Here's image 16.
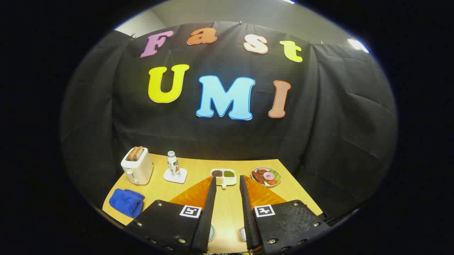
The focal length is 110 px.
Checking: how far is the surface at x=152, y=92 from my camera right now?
528 mm.
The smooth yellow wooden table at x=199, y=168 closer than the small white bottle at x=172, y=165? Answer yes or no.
No.
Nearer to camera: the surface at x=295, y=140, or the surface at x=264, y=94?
The surface at x=264, y=94.
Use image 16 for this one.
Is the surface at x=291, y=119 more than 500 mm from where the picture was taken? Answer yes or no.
Yes.
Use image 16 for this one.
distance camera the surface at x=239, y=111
661 mm.
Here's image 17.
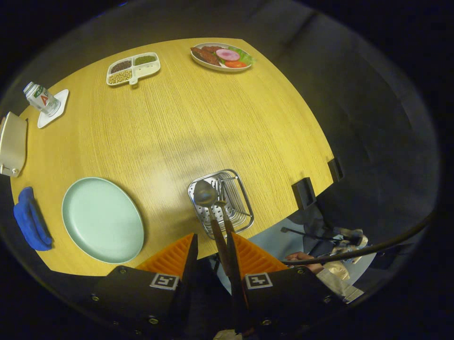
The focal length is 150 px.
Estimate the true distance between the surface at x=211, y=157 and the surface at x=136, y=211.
193 mm.
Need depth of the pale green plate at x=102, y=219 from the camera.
211 mm.
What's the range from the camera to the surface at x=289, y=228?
1182 mm.
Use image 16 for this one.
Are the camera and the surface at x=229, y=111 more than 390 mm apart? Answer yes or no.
Yes.
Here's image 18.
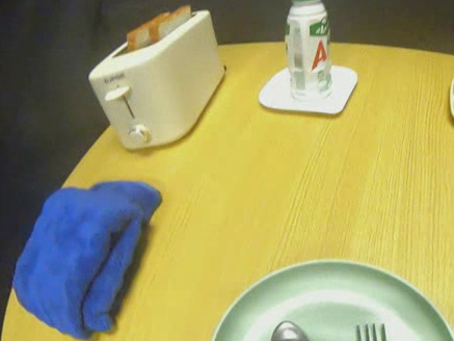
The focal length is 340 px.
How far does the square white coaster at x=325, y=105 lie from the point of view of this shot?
455 mm.
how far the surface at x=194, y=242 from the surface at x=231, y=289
76 mm.
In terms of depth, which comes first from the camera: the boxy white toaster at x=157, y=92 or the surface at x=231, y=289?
The surface at x=231, y=289.
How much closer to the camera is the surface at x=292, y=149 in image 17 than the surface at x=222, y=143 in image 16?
352 mm.
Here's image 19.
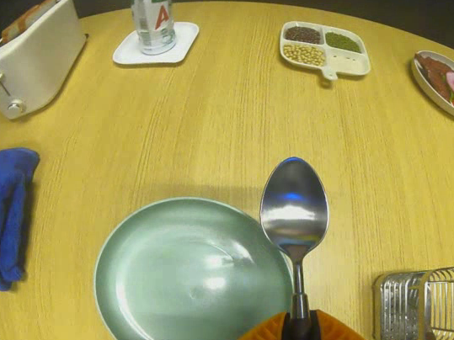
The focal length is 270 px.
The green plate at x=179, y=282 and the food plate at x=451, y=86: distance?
583 mm.
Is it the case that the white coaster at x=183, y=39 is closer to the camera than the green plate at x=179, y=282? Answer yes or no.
No.
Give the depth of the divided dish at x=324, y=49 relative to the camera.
409 mm.
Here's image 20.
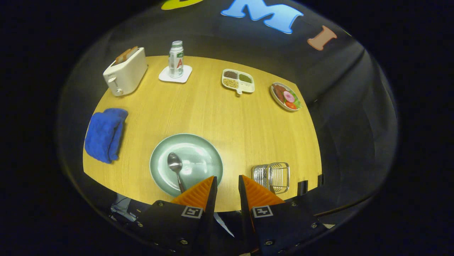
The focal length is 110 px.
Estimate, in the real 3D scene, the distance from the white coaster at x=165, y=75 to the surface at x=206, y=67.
213 mm.
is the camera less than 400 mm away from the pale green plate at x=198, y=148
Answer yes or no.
Yes.
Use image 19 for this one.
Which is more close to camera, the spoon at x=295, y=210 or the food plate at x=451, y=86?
The spoon.
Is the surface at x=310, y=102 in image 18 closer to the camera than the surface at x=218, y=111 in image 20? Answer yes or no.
No.
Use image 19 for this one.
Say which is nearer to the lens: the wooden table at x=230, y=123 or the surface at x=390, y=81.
The wooden table at x=230, y=123.
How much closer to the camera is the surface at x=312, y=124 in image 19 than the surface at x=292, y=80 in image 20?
322 mm.
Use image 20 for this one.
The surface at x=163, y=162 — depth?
262 mm.
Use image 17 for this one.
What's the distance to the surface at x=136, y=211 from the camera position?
228 mm.
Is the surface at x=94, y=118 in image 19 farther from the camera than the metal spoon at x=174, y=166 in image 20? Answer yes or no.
Yes.
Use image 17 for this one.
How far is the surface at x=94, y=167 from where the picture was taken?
230 mm.
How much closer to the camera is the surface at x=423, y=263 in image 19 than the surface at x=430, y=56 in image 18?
281 mm.
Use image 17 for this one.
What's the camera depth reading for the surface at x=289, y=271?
64 mm.
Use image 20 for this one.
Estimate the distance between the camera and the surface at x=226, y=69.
501 mm.
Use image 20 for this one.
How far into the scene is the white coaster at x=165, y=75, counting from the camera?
381 mm.
